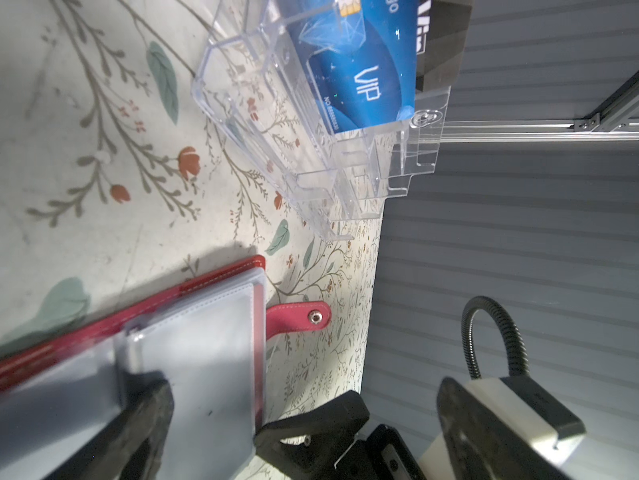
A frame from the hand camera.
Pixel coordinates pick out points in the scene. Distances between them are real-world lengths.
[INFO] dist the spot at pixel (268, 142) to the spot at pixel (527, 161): 77.4 centimeters
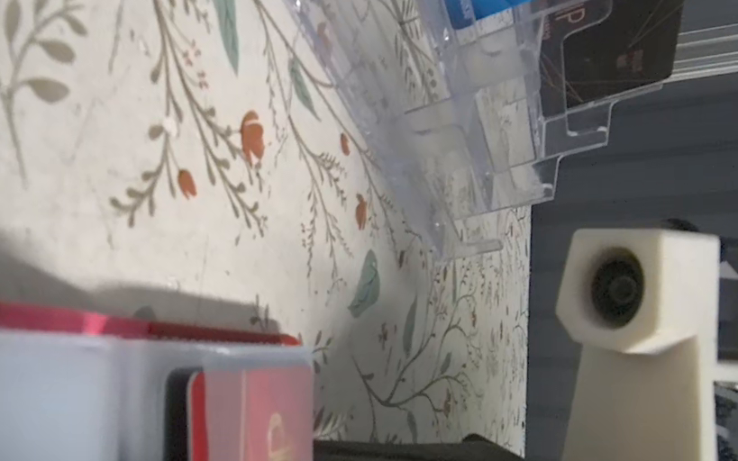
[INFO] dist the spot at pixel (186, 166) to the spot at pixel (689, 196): 78.0 centimeters
